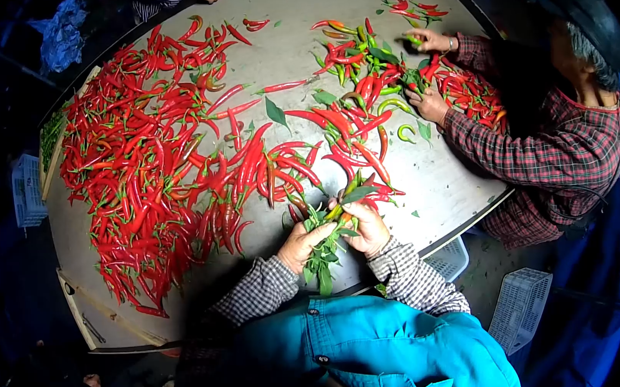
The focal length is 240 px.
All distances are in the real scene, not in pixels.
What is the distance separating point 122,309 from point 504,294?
230.3cm

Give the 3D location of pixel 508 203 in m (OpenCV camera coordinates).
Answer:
(0.652, 0.038, 0.568)

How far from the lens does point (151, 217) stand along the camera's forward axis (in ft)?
1.685

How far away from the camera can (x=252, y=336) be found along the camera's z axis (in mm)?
260

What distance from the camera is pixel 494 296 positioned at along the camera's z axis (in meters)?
1.283

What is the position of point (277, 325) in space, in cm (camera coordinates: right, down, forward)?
(-4.0, 17.4, 27.3)

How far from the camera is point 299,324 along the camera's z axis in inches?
10.56

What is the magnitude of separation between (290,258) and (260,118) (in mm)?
390

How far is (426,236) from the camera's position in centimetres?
57.1

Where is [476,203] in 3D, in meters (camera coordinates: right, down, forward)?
(0.488, 0.035, 0.569)

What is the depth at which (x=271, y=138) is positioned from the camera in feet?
1.960

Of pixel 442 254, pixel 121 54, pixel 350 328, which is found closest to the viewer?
pixel 350 328

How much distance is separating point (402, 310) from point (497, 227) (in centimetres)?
66.5

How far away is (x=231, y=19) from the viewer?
2.051 feet

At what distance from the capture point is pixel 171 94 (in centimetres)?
59.6

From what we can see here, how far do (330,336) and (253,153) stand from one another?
457mm

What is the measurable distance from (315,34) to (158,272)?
85.9 cm

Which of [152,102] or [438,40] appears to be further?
[152,102]

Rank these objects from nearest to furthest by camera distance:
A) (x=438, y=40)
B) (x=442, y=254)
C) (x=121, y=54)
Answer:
1. (x=438, y=40)
2. (x=121, y=54)
3. (x=442, y=254)

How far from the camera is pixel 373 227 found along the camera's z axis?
384 millimetres

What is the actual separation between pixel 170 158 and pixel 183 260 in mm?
275

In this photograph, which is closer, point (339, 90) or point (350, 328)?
point (350, 328)
